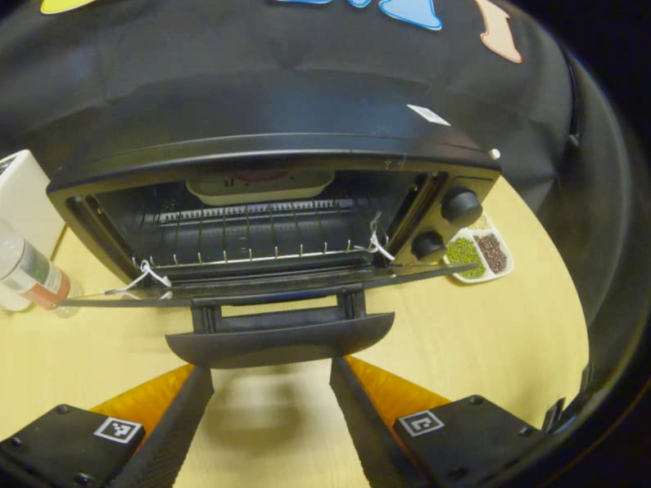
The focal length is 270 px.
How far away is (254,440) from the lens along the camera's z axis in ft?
0.532

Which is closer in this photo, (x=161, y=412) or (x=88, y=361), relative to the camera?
(x=161, y=412)

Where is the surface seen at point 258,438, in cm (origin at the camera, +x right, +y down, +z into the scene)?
(-4.4, 19.4, 16.4)

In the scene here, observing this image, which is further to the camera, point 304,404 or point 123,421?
point 304,404

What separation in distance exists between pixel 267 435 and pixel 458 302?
0.268 m

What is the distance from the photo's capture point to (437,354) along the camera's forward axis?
248 mm

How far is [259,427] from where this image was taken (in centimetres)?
17.2

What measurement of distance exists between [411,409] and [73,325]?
1.106 feet

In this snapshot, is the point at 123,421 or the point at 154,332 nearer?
the point at 123,421

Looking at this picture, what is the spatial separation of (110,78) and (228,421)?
581 millimetres

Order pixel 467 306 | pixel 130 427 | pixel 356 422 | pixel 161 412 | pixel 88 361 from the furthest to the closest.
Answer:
pixel 467 306 → pixel 88 361 → pixel 356 422 → pixel 161 412 → pixel 130 427

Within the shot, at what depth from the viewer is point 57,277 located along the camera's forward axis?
18.3cm

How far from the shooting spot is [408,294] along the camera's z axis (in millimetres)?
289

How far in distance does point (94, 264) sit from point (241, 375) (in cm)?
24.2

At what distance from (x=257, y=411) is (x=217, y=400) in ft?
0.126

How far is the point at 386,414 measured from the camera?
0.081 meters

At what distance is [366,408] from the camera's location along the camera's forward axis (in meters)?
0.090

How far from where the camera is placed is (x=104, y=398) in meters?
0.144

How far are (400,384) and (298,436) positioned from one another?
144mm

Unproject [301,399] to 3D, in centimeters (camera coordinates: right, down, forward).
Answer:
(-1.2, 15.8, 19.8)

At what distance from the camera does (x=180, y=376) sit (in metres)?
0.103

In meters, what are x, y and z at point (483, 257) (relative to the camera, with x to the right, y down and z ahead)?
(0.236, 0.021, 0.335)

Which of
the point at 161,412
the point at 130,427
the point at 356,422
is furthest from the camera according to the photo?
the point at 356,422
